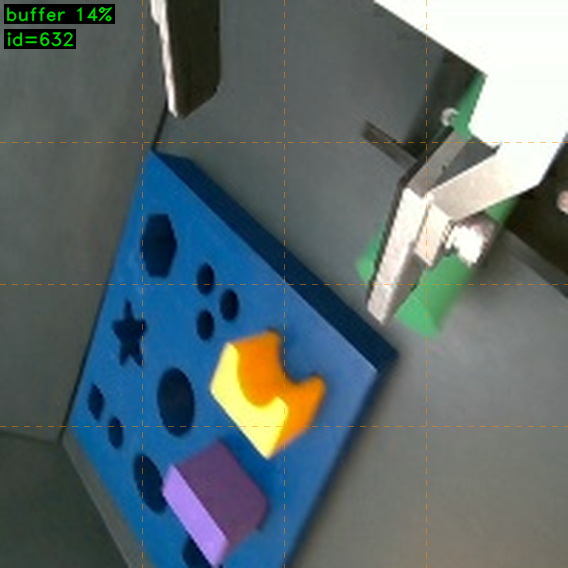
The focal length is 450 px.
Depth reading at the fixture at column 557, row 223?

26.5cm.

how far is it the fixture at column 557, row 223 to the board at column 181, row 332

26.1cm.

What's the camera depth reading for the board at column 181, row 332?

35.5cm.

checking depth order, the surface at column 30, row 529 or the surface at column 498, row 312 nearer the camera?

The surface at column 498, row 312.

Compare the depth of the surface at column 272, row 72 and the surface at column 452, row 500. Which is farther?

The surface at column 272, row 72.

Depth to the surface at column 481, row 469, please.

29.7cm.

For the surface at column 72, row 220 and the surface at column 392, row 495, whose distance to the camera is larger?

The surface at column 72, row 220.

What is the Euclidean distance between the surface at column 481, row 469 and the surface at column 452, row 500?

2.6cm.

